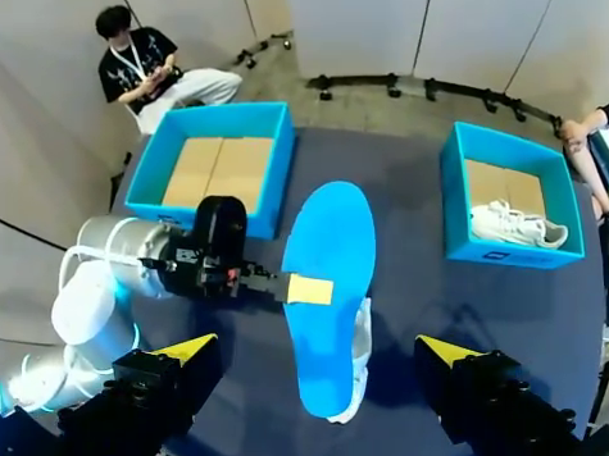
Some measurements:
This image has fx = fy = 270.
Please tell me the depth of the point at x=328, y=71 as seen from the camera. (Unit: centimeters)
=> I'd estimate 168.1 cm.
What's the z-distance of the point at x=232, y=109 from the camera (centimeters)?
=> Its depth is about 62.9 cm.
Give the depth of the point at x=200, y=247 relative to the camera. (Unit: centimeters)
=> The camera is 25.1 cm from the point at x=200, y=247.
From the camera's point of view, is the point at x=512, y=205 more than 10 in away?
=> yes
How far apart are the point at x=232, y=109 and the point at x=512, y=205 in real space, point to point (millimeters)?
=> Somewhere around 789 mm.
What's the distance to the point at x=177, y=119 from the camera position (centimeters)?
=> The camera is 68.1 cm from the point at x=177, y=119.
